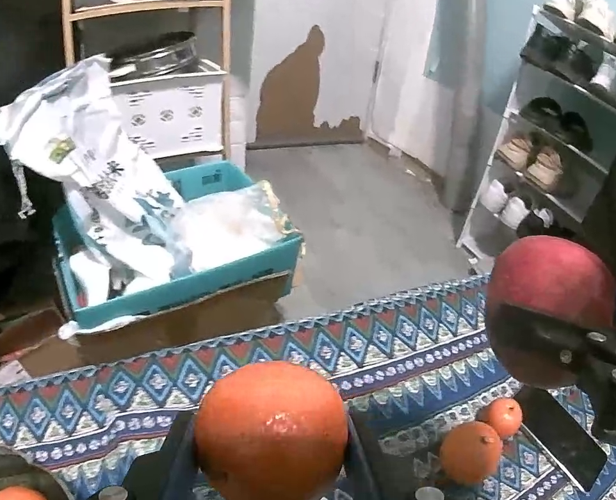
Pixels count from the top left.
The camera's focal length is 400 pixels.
measured depth of the spot at [64, 294] = 476 mm
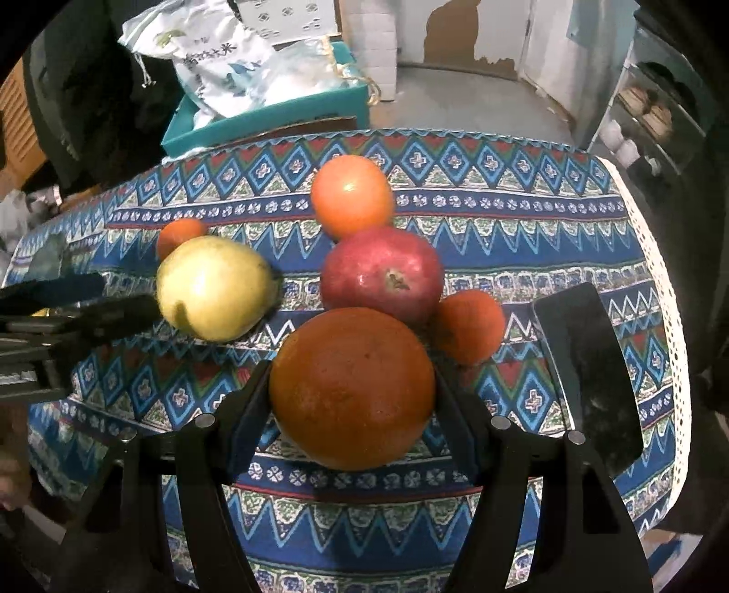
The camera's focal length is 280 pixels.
measured depth of the spot at [331, 293] = 143 mm
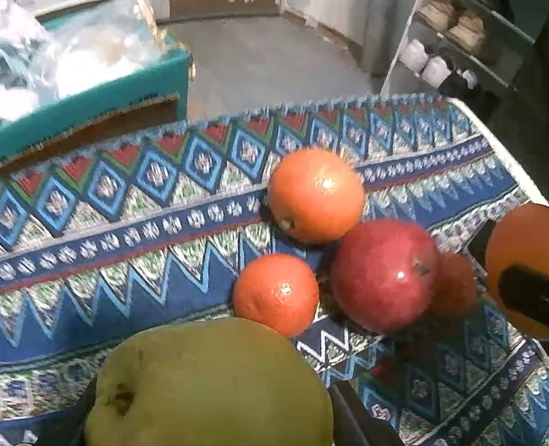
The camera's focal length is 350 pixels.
measured depth of the spot at [177, 424] = 67 mm
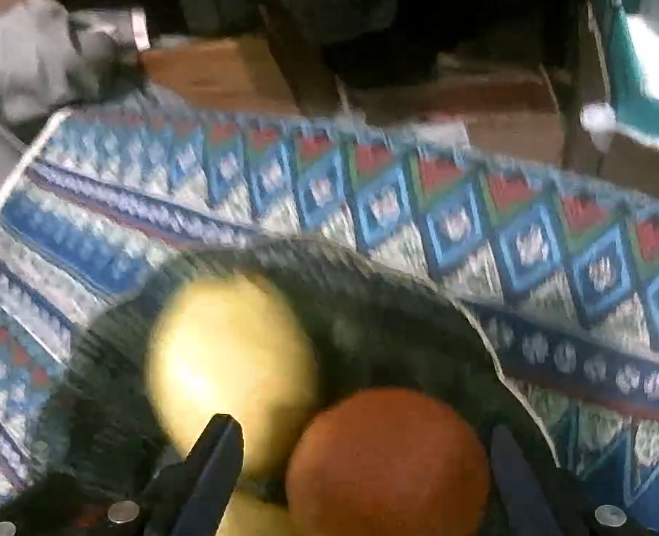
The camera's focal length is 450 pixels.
measured depth of the spot at [386, 483] = 117 mm
